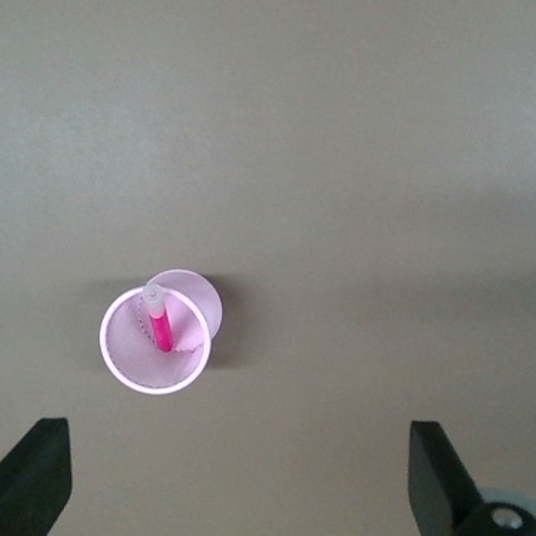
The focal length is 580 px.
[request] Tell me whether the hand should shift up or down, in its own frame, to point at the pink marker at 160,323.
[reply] Down.
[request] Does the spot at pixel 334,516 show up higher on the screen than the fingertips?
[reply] No.
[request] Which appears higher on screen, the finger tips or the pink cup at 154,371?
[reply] The pink cup at 154,371.
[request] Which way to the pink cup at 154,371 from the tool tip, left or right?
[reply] Left.
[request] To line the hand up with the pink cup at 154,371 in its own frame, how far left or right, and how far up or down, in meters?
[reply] Left 0.098 meters; down 0.086 meters.
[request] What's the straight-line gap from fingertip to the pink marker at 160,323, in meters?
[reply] 0.336 meters.
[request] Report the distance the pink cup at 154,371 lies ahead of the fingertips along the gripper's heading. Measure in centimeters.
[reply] 33.6 centimeters.
